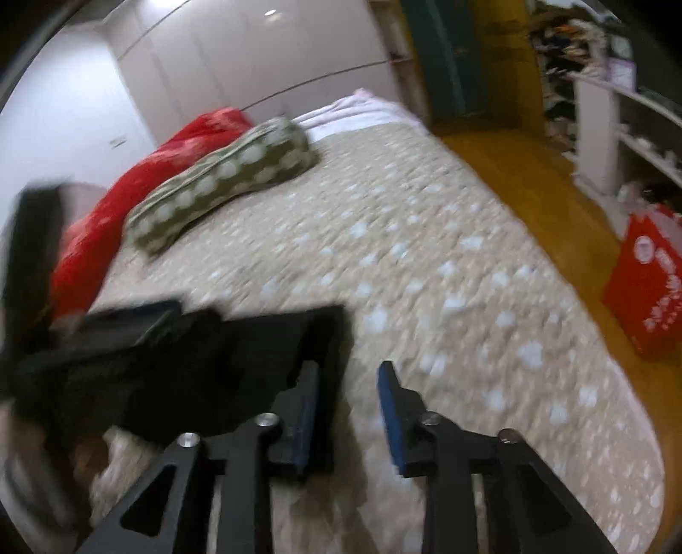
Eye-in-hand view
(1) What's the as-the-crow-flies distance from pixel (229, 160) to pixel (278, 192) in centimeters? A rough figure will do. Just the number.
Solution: 11
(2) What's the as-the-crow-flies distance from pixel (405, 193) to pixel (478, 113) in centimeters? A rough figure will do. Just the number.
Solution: 318
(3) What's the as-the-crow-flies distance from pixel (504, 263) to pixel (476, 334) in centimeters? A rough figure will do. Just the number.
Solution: 6
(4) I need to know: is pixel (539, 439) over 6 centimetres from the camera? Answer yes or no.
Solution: yes
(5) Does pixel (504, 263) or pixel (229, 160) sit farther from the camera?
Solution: pixel (229, 160)
